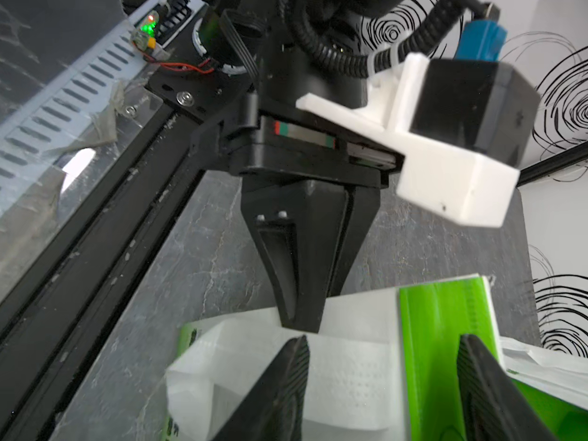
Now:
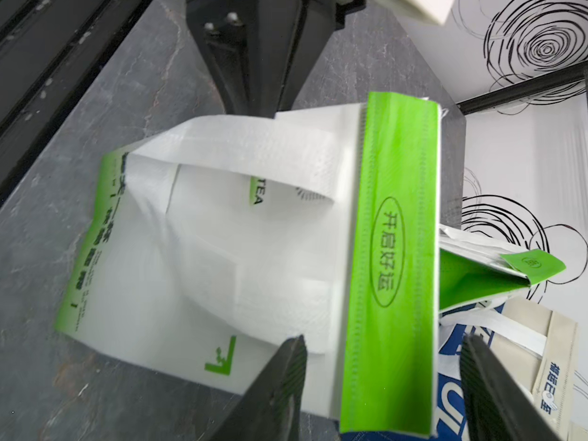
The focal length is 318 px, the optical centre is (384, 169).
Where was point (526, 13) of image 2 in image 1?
[566, 82]
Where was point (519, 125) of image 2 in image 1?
[581, 192]
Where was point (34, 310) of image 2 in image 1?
out of view
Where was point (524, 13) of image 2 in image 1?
[563, 83]
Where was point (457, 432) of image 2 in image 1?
out of view
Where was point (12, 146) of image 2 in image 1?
[98, 313]
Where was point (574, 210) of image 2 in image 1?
out of view
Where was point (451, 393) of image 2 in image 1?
out of view
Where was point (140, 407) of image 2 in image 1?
out of view
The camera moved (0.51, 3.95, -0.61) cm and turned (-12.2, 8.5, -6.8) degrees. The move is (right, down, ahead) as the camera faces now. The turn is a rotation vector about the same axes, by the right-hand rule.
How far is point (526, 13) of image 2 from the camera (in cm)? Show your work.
Same point in image 1: (566, 82)
Lens distortion: small, but non-square pixels can throw off triangulation
Depth ≈ 71.6 cm
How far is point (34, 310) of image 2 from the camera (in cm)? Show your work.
Same point in image 1: out of view, so can't triangulate
Depth ≈ 21.8 cm
